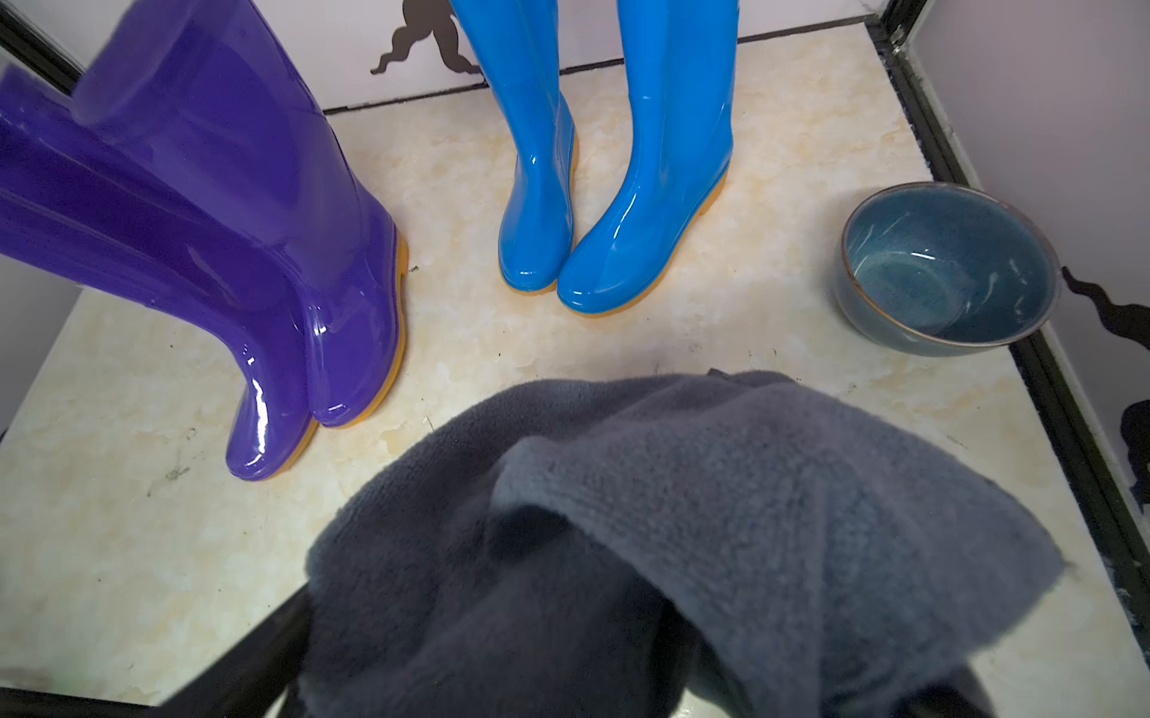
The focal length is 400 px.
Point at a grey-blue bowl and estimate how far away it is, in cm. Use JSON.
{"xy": [946, 274], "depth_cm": 36.4}
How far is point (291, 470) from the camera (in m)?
0.42
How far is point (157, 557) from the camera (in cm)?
40.8
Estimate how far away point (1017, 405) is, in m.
0.32
